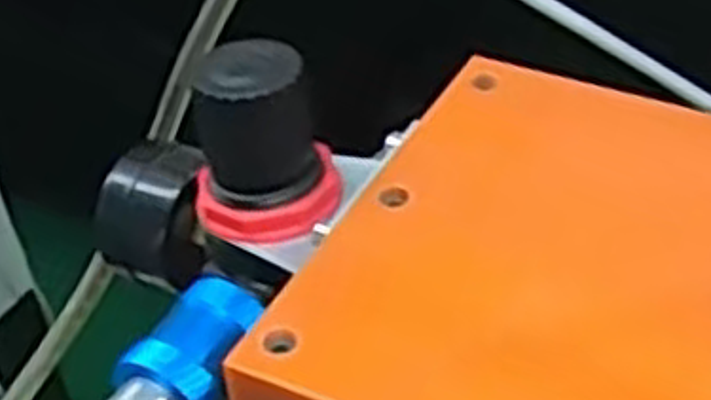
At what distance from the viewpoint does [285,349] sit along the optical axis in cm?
25.6

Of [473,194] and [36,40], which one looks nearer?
[473,194]

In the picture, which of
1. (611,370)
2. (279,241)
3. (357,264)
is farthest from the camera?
(279,241)

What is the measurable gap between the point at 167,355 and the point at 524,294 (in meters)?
0.092

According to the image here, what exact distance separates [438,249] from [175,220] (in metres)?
0.092

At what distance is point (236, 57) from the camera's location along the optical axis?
0.298 m

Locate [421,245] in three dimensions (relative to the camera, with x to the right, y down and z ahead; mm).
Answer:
(15, 10, 276)

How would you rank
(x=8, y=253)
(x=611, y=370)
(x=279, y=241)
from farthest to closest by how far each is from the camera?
(x=8, y=253) > (x=279, y=241) > (x=611, y=370)

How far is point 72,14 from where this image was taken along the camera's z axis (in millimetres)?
650

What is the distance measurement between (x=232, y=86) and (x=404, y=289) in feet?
0.215

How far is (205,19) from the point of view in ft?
1.286

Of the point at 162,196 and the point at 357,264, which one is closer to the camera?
the point at 357,264

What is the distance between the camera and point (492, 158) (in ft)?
0.968

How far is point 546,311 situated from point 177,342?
0.096m

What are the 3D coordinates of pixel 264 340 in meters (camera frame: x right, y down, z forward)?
(-0.019, 0.029, 0.256)

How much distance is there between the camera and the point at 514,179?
0.289m

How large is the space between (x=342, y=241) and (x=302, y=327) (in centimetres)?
2.7

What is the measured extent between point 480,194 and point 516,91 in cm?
4.2

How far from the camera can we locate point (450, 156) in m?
0.298

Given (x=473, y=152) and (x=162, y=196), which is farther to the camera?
(x=162, y=196)

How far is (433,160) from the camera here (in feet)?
0.975

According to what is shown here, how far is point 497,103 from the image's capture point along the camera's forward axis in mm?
313

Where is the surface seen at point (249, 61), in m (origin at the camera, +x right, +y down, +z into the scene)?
(-0.025, -0.033, 0.298)
